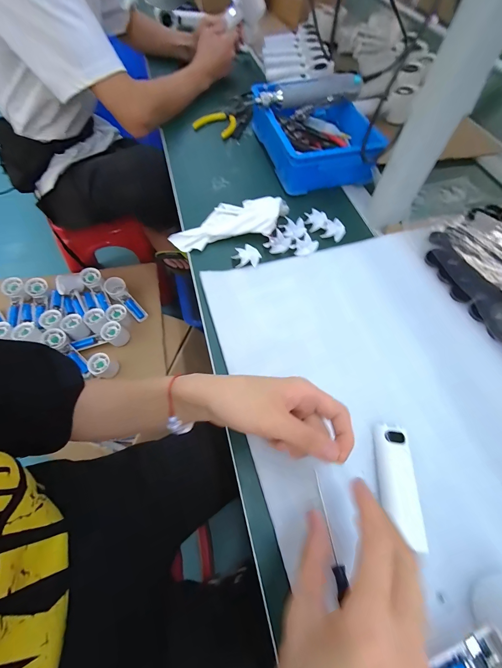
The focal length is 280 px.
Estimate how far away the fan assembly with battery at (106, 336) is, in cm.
80.3
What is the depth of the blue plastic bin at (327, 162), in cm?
52.7
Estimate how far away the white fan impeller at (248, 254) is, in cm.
41.1
